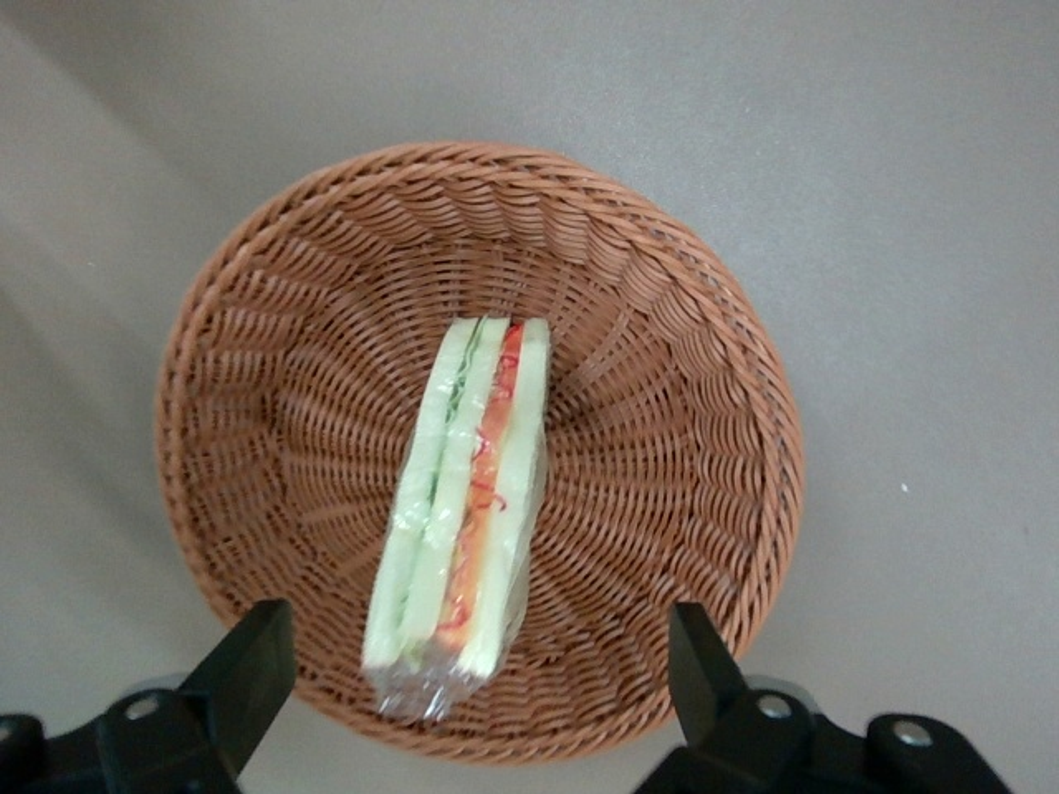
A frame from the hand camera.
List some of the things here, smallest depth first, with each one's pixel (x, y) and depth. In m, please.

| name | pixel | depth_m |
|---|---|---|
| wrapped sandwich | [447, 604] | 0.224 |
| brown wicker basket | [297, 361] | 0.326 |

